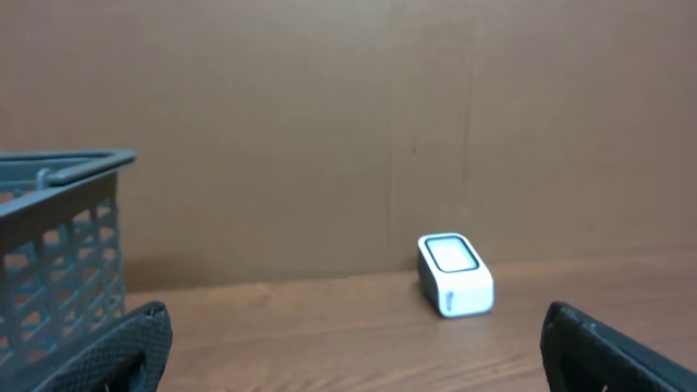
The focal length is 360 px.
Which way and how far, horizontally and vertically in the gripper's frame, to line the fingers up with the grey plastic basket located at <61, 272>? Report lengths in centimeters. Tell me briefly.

It's 21.5 centimeters left and 9.3 centimeters down.

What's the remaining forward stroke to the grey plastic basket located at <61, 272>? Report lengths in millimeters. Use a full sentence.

To be level with the grey plastic basket located at <61, 272>, the gripper must still advance 138 millimeters.

